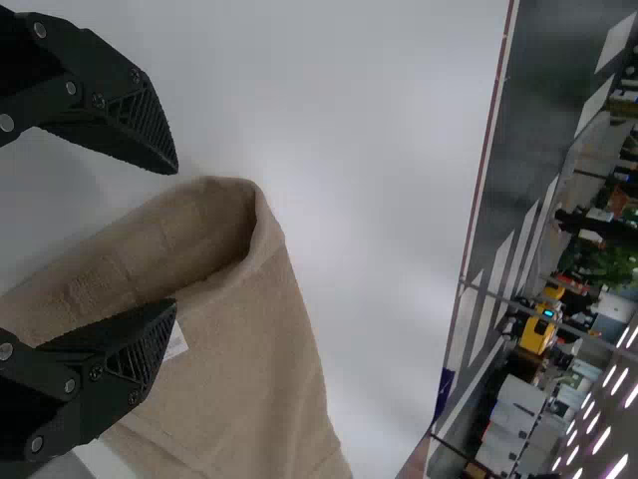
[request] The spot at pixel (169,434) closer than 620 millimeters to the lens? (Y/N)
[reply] Y.
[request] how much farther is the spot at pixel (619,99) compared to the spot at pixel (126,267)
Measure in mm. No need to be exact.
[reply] 6985 millimeters.
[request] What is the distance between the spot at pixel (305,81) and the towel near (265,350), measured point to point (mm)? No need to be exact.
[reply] 217 millimeters.
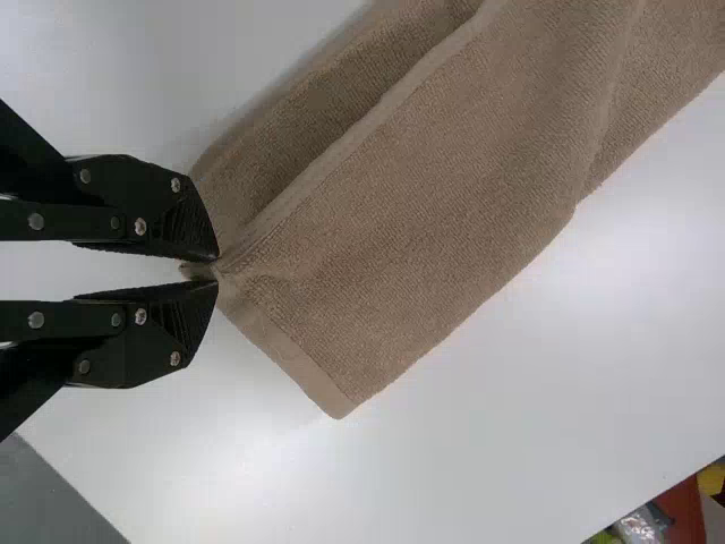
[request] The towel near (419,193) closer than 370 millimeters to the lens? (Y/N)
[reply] Y.
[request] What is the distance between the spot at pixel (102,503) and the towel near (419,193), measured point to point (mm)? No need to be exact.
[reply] 274 millimeters.
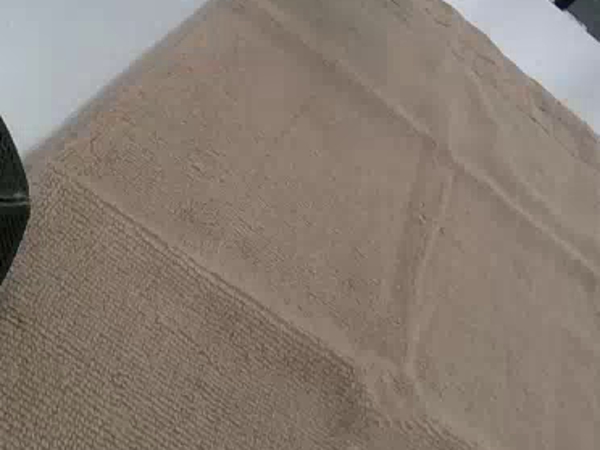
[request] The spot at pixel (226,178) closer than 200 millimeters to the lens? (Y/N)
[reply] N.
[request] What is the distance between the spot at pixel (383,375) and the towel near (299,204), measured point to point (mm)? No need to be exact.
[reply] 85 millimeters.
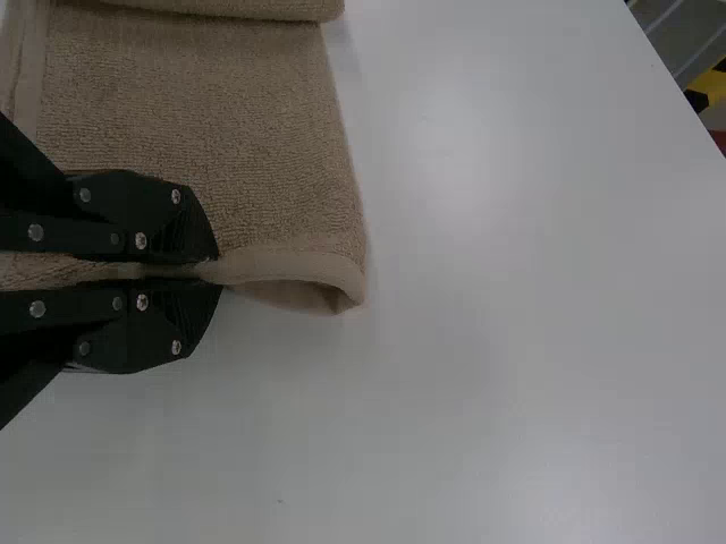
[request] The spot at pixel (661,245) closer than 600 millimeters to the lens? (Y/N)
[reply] Y.
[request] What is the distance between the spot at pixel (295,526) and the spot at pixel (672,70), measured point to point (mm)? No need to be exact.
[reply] 2433 millimeters.
